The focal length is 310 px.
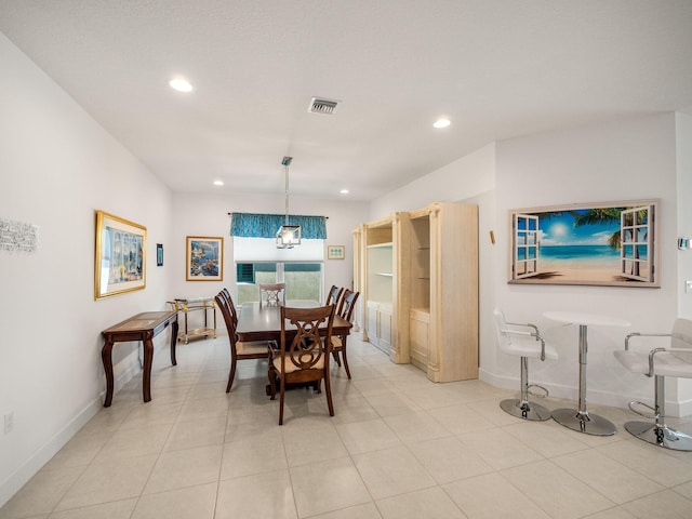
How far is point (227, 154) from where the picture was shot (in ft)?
12.0

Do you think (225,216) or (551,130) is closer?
(551,130)

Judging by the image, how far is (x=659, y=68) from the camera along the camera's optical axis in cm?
210

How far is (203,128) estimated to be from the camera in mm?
2953

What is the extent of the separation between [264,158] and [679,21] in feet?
11.6

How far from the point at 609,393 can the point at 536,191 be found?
2051 mm

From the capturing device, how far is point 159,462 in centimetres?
209

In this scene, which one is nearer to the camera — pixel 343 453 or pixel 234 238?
pixel 343 453

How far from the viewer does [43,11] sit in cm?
159

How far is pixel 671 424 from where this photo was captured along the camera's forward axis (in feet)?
8.45

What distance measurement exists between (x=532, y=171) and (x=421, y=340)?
230 centimetres

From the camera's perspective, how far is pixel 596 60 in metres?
1.99

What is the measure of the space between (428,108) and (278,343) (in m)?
2.79

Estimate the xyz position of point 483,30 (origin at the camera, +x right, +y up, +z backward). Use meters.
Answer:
(0.78, 1.29, -1.72)

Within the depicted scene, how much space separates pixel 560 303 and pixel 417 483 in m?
2.30

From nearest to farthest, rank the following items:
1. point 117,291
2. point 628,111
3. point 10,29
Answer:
1. point 10,29
2. point 628,111
3. point 117,291

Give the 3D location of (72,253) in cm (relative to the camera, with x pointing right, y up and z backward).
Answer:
(-219, 5, -246)

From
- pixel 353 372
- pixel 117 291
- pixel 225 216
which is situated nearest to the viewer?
pixel 117 291

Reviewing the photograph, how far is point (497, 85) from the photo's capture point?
2271mm

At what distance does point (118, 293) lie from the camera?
3.19 meters

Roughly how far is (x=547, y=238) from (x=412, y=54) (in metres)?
2.30

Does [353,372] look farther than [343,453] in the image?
Yes

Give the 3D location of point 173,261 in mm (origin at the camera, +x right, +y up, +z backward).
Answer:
(-3064, -29, -5449)
